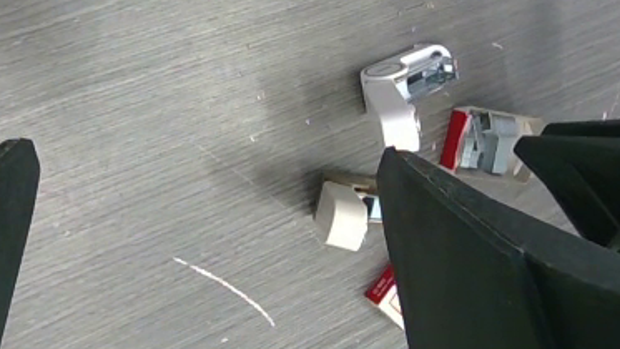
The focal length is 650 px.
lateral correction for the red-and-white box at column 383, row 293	right
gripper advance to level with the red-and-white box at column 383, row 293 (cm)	6.6
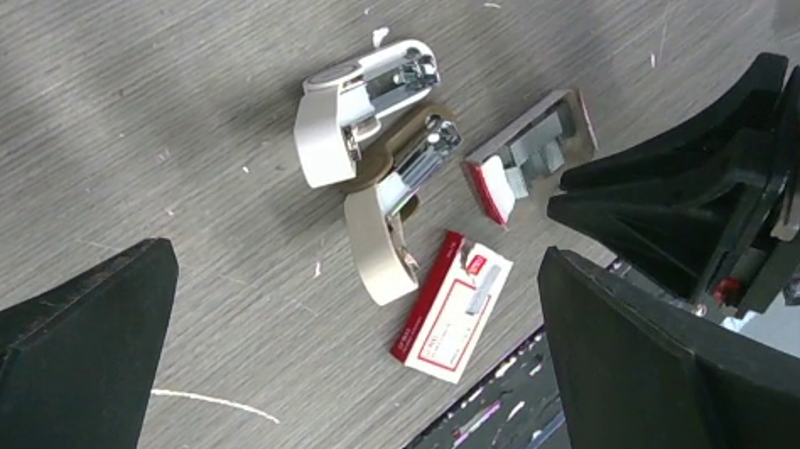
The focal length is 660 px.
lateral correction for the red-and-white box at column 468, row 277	right
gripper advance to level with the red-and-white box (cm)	8.6
